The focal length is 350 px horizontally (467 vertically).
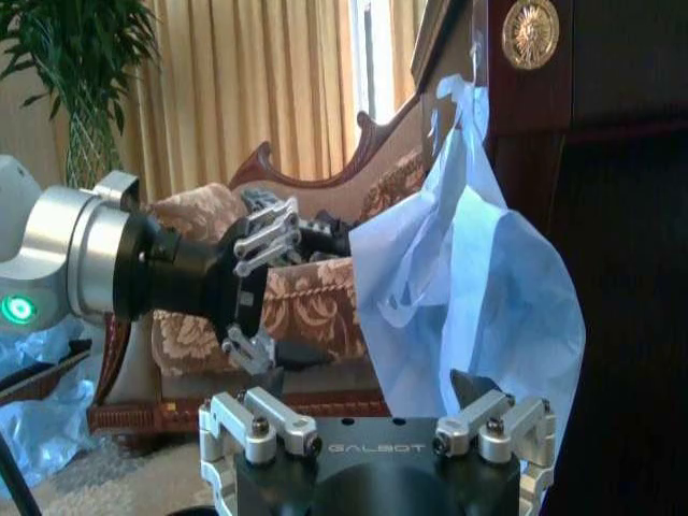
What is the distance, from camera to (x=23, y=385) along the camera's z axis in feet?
4.54

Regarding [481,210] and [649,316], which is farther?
[649,316]

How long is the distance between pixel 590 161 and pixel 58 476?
5.285 ft

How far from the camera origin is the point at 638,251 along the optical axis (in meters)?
0.30

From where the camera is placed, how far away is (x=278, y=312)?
106.8 cm

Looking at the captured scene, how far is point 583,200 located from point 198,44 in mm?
2899

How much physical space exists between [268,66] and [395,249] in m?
2.57

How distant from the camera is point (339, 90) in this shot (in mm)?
2500

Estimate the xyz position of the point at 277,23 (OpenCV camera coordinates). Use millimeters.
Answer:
(-500, -1311, 2512)

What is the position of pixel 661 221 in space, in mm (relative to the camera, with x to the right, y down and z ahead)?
(264, -28, 293)

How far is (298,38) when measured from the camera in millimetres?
2509

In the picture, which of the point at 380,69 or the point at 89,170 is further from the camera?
the point at 380,69

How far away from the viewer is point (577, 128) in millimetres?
291

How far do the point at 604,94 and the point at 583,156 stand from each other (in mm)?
39

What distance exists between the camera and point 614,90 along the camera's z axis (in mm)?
284

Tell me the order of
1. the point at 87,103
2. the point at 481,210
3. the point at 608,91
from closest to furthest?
the point at 481,210 → the point at 608,91 → the point at 87,103

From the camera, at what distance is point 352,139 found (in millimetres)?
2548

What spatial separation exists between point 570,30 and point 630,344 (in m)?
0.21

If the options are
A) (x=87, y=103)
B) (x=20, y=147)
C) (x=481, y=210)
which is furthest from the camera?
(x=20, y=147)

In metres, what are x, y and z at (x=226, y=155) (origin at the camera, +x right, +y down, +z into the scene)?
(-0.935, -0.641, 2.703)

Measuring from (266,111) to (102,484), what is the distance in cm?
205.2

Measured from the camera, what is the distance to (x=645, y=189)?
0.961 feet

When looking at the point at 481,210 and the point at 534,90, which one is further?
the point at 534,90
